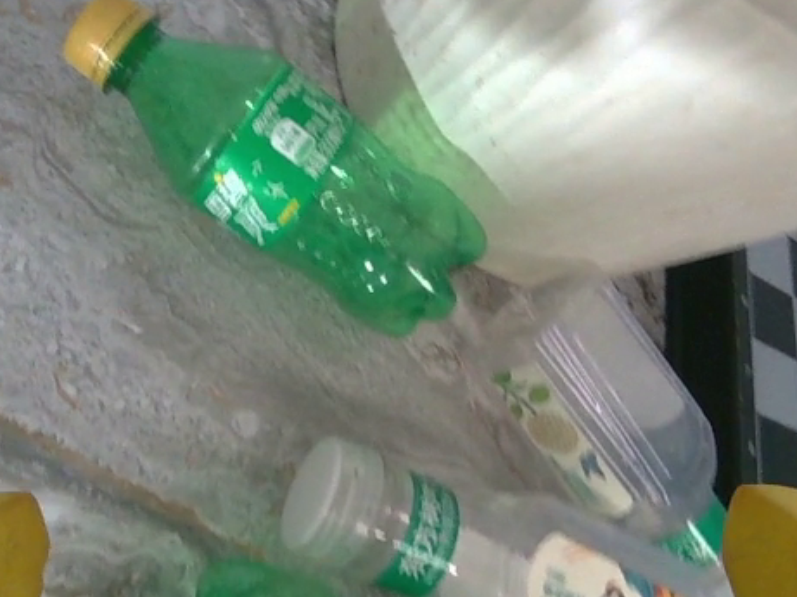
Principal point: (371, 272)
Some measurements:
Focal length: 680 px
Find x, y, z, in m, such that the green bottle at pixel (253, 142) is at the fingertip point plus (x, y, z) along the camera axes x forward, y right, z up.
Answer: (0.124, -0.039, 0.076)
